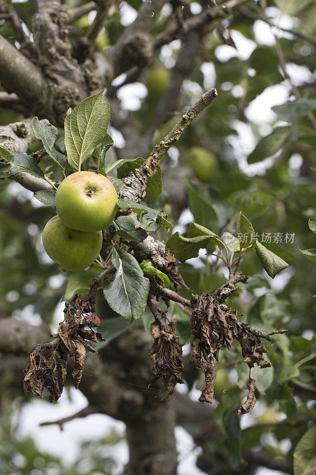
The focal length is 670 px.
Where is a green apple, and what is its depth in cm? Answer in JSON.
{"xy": [86, 201], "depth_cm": 66.4}
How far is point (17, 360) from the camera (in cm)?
110.3
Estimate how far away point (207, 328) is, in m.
0.656
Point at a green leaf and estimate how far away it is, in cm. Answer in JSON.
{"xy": [86, 128], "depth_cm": 72.1}
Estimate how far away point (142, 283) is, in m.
0.702
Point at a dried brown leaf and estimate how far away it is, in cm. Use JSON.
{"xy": [78, 362], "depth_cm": 66.1}
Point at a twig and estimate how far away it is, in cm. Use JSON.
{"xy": [179, 129], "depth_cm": 74.2}
